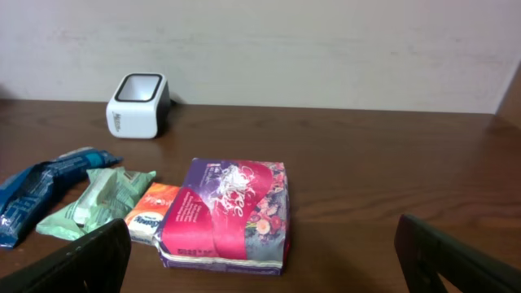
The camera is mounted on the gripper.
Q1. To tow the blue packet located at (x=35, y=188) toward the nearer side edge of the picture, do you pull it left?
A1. yes

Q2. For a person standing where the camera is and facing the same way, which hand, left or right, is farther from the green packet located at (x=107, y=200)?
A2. right

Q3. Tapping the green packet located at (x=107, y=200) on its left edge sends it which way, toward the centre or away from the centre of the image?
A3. toward the centre

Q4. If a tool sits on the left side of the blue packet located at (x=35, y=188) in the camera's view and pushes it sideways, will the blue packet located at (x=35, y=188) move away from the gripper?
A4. no

